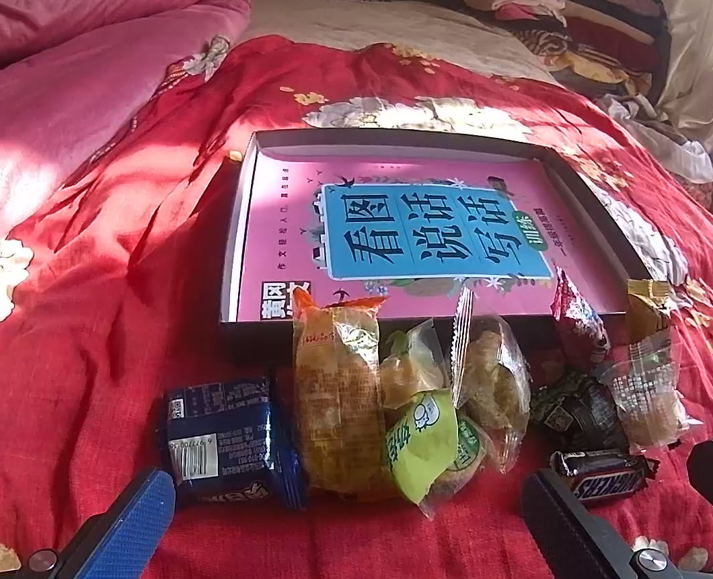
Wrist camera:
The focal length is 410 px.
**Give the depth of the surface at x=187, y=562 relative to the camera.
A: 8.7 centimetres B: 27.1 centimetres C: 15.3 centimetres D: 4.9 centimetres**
C

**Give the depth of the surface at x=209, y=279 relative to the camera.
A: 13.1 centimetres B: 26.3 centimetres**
B

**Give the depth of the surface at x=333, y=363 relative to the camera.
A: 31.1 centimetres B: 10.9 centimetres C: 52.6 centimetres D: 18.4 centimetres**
D

